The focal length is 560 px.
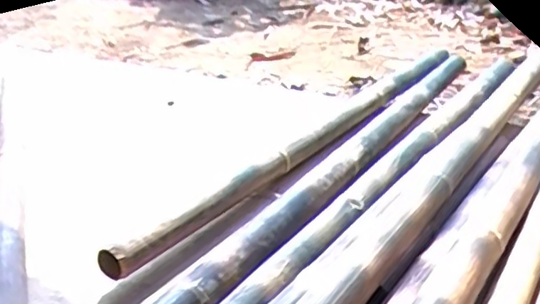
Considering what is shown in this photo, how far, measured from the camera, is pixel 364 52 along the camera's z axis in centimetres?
266.3

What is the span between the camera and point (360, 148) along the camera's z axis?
123.2 cm

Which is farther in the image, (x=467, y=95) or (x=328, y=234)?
(x=467, y=95)

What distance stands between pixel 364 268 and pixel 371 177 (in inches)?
14.61

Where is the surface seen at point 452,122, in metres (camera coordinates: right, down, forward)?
(0.442, -0.071, 1.363)

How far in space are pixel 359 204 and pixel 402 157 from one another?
212 millimetres

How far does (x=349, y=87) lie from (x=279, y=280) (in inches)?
62.86

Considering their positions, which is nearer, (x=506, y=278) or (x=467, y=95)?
(x=506, y=278)

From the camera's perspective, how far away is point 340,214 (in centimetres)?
97.2

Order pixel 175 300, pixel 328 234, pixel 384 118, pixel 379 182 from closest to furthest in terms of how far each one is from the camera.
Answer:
pixel 175 300
pixel 328 234
pixel 379 182
pixel 384 118

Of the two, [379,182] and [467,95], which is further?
[467,95]

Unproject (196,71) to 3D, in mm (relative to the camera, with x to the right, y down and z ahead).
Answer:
(-314, -344, 2410)

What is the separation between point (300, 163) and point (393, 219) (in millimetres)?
413

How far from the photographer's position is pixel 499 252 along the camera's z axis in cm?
78.4

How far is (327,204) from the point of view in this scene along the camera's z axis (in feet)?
3.28

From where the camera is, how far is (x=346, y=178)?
3.643 feet

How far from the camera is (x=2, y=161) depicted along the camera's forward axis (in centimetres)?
115.4

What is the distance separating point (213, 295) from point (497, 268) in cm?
39.8

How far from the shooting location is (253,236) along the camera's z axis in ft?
2.92

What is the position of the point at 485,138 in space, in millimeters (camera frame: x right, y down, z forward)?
(425, -26, 1112)

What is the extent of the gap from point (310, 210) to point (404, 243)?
8.04 inches

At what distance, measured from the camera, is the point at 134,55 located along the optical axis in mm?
2675

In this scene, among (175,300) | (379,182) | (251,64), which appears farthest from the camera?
(251,64)
